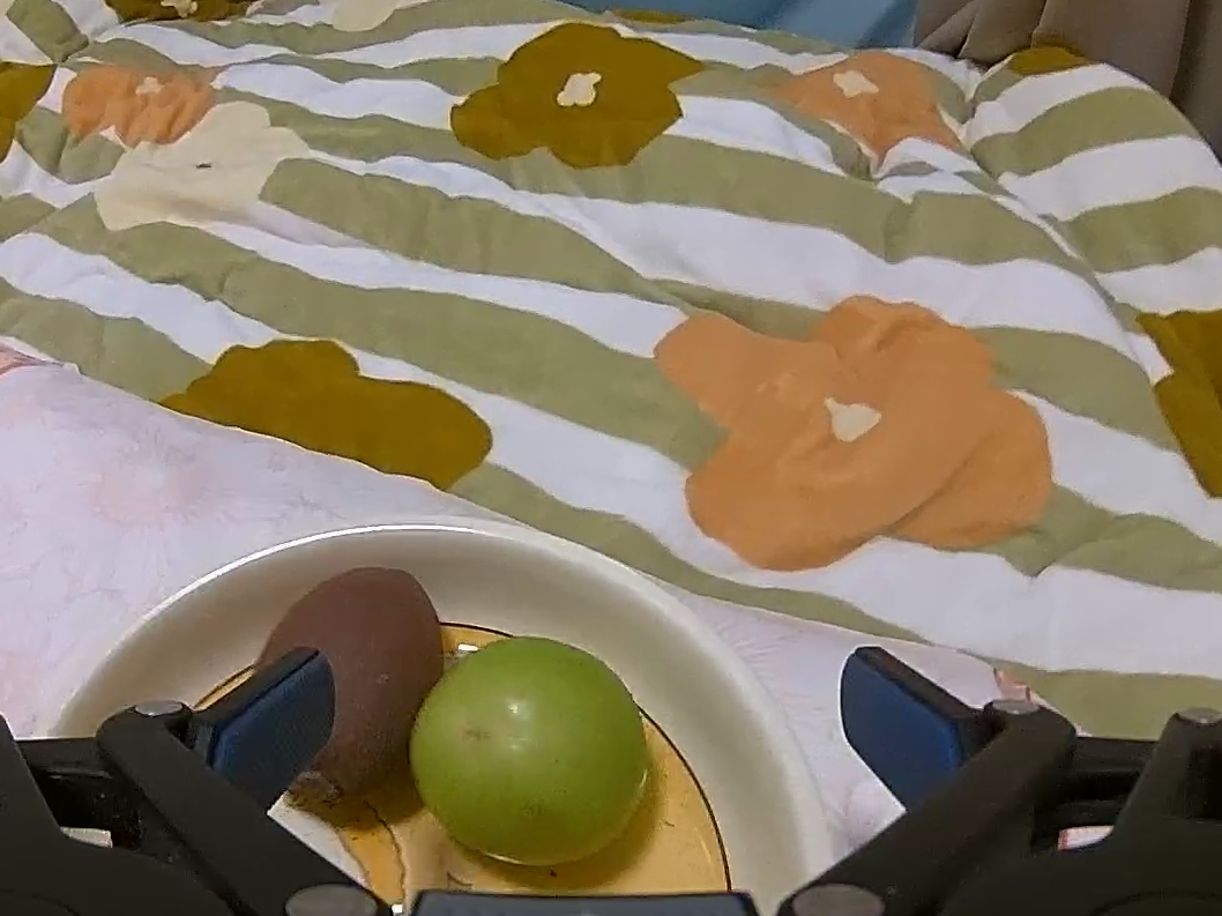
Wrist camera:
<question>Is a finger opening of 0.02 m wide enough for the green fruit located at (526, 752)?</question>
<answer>Nope</answer>
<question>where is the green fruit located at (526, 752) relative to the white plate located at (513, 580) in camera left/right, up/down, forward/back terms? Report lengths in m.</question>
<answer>0.007 m to the right / 0.028 m down / 0.056 m back</answer>
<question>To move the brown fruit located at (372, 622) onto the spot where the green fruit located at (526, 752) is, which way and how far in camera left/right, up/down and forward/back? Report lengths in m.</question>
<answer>0.040 m to the right / 0.020 m down / 0.034 m back</answer>
